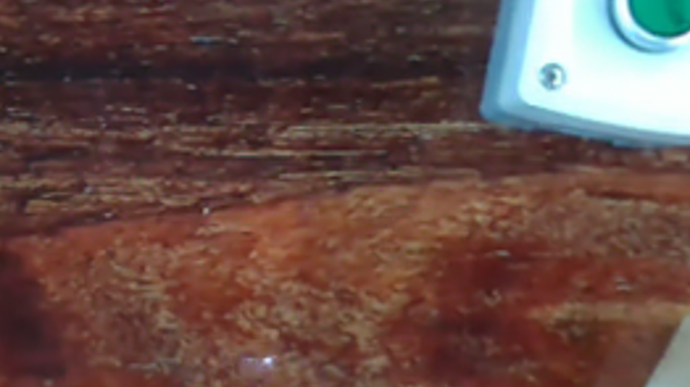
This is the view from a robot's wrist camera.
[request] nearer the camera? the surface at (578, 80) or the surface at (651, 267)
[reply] the surface at (578, 80)
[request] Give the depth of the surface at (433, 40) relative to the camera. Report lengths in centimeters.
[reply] approx. 45.4 cm
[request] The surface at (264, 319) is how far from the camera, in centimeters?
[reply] approx. 44.7 cm
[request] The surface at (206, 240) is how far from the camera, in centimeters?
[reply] approx. 44.7 cm
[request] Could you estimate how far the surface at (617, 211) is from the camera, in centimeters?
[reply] approx. 45.7 cm
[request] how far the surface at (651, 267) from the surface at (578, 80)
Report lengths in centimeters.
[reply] approx. 10.7 cm
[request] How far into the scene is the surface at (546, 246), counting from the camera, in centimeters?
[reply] approx. 45.5 cm
